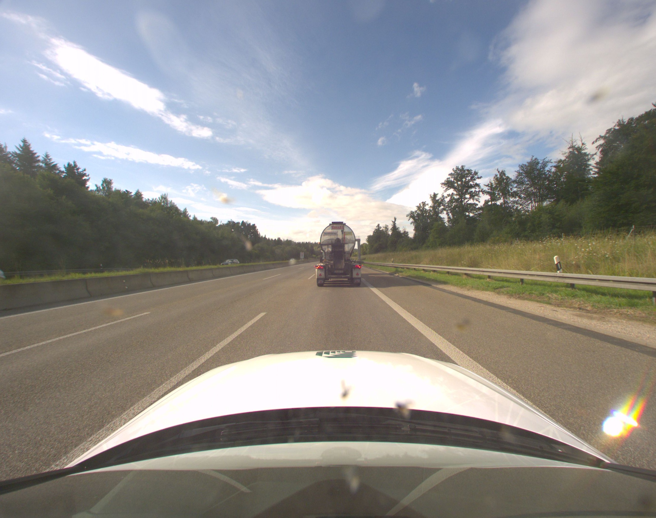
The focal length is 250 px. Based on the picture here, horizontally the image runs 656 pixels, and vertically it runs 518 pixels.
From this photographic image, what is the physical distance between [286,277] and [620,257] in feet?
61.6

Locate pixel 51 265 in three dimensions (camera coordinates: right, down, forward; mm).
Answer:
(-31741, 866, 27737)

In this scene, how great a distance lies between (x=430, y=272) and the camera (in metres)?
18.8

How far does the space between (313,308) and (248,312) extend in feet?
6.26

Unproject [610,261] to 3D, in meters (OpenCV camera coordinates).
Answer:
(11.01, 0.16, 9.74)

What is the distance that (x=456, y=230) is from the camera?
68894mm

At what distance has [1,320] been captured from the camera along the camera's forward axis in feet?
21.1

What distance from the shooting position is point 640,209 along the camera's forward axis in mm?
28045

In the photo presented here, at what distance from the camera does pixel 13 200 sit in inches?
930

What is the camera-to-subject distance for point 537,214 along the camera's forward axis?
4342 centimetres

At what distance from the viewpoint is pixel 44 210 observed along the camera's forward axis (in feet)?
89.2

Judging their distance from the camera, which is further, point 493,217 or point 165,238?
point 493,217

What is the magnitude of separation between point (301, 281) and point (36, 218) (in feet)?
106

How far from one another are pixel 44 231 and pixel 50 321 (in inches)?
1252

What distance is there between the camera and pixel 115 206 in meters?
36.6

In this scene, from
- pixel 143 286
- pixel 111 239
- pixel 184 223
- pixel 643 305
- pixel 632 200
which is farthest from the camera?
pixel 184 223

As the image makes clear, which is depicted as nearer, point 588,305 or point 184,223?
point 588,305

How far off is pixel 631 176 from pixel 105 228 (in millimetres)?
67126

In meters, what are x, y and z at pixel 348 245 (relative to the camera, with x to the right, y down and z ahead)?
(0.92, -0.67, 13.82)

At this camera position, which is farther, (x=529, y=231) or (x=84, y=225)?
(x=529, y=231)

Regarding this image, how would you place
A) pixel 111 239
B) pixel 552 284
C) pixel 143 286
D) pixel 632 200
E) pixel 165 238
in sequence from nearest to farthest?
pixel 552 284 < pixel 143 286 < pixel 632 200 < pixel 111 239 < pixel 165 238

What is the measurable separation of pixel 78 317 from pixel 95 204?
3803 centimetres

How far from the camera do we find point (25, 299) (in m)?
8.26
